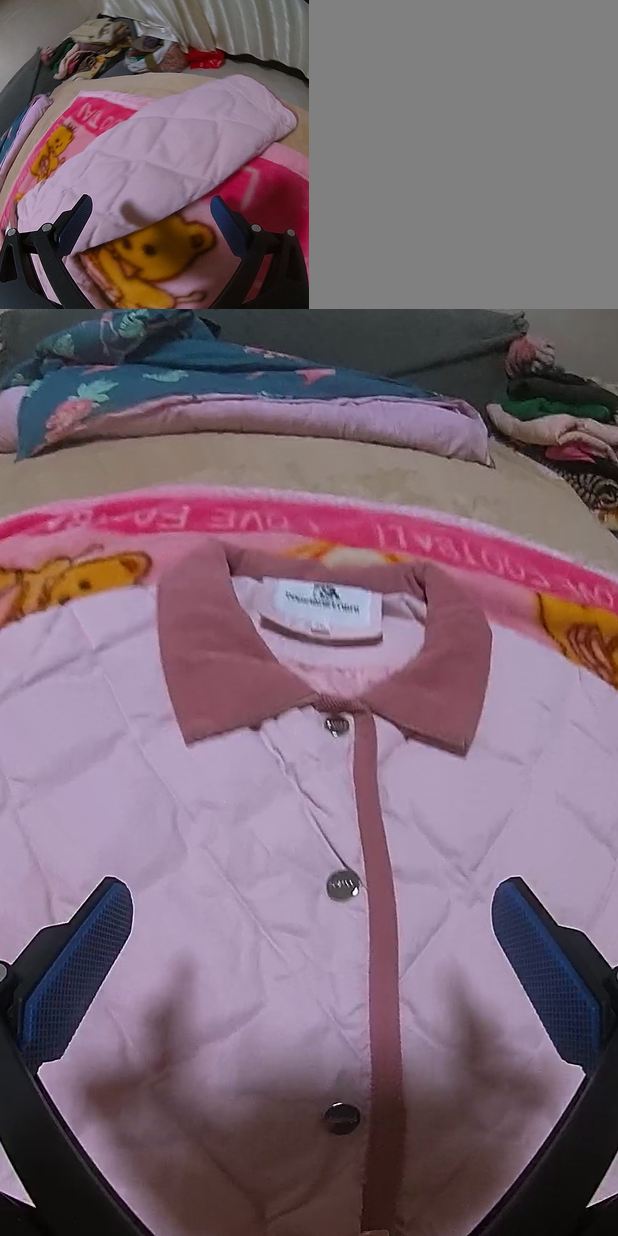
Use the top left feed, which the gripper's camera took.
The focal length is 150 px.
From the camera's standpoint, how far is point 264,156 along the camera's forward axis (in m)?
0.138

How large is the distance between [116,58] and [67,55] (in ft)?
1.736

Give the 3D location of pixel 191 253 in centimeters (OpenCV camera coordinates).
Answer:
(3.6, 9.6, 11.4)

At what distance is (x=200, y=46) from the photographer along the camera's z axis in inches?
39.83

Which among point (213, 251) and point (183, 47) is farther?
point (183, 47)

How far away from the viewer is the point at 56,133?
38.3 centimetres

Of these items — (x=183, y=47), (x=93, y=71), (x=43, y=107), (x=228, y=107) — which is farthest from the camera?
(x=93, y=71)

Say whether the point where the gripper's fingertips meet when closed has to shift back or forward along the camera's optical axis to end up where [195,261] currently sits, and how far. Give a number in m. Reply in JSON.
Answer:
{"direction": "back", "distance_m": 0.020}

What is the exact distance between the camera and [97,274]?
125 millimetres

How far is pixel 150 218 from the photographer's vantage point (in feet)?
0.417

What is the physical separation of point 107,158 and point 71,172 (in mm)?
71

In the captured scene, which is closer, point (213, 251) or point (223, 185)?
point (213, 251)

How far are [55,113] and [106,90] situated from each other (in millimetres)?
456

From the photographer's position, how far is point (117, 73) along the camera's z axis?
126.6 centimetres

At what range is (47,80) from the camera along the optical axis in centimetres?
126.0

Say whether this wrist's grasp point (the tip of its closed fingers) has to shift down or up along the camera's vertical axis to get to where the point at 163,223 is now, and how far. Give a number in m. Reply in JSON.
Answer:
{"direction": "down", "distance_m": 0.033}

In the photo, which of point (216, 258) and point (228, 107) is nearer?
point (216, 258)

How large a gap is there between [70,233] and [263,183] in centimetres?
18.0

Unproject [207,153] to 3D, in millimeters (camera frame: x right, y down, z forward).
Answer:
(52, -1, 137)

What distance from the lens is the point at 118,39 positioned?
3.701 ft

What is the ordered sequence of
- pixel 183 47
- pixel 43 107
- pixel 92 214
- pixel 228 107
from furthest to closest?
pixel 183 47 > pixel 43 107 > pixel 228 107 > pixel 92 214

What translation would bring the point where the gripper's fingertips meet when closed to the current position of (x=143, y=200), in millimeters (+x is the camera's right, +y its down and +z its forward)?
(-9, 5, 3)

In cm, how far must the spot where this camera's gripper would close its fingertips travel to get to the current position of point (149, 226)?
3.2

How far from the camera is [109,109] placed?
12.73 inches

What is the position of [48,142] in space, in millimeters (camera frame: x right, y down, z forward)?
(-340, -40, 376)

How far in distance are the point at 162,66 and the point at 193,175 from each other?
1253mm

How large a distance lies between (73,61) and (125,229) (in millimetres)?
1543
